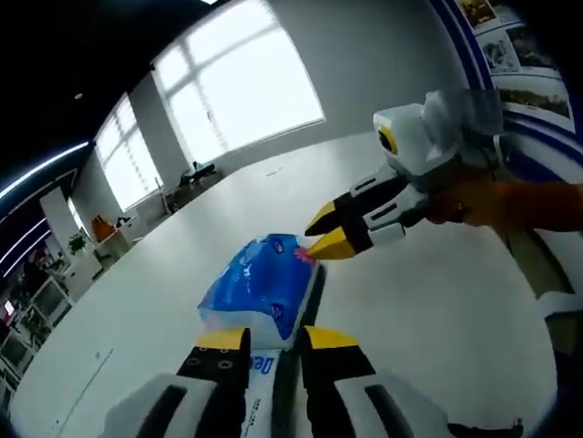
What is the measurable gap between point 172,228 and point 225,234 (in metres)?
0.393

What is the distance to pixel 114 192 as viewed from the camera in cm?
331.2

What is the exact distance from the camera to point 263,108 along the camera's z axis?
2.172 metres

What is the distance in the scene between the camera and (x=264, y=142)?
2.319 m

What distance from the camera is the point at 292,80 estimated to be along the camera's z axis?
193.6cm

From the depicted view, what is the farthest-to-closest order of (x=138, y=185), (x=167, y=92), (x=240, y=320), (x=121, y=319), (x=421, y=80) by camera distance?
1. (x=138, y=185)
2. (x=167, y=92)
3. (x=421, y=80)
4. (x=121, y=319)
5. (x=240, y=320)

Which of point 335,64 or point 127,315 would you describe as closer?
point 127,315

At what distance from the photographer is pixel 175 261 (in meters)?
0.445

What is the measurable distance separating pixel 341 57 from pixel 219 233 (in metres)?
2.160

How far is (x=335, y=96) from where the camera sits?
1877 millimetres

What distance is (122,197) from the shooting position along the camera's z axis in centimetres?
331.0

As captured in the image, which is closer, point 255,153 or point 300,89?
point 300,89

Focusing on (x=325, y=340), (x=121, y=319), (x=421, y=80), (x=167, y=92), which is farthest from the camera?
(x=167, y=92)

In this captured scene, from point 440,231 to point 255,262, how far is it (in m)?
0.255

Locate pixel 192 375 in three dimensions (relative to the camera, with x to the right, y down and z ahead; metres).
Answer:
(-0.037, 0.060, 0.057)

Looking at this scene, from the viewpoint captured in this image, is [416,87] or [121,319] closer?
[121,319]

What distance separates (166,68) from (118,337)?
10.970 ft

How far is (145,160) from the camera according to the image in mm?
2803

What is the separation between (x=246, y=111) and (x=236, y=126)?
0.788ft

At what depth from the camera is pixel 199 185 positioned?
7.607ft

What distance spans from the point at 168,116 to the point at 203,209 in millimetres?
2533

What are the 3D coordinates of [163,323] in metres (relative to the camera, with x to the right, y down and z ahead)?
(-0.198, 0.162, 0.251)

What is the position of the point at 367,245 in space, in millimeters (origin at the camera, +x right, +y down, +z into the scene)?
(71, 24, 185)
